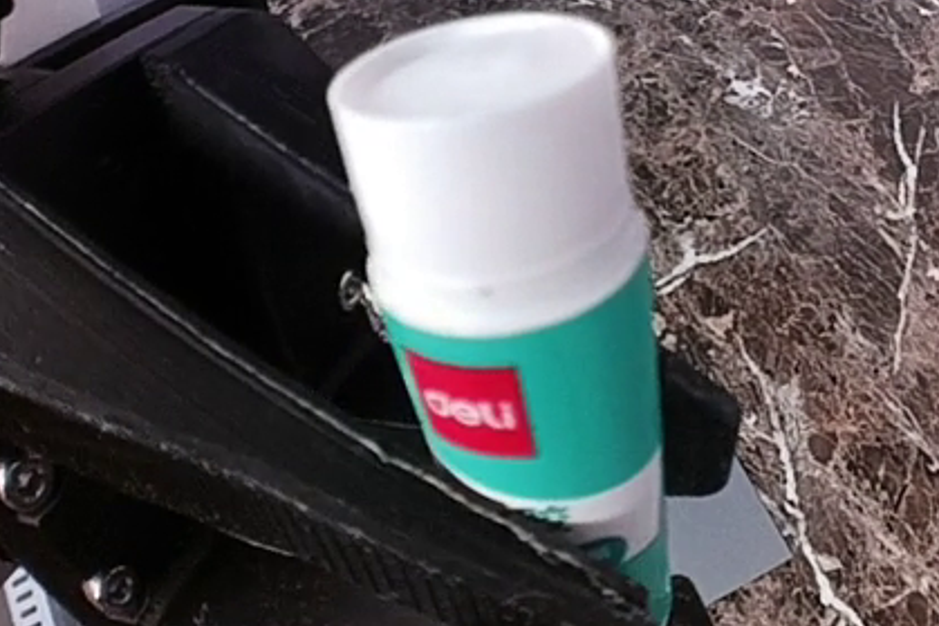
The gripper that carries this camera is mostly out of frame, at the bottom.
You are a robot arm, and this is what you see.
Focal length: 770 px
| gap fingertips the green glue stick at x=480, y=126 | 0.076 meters |
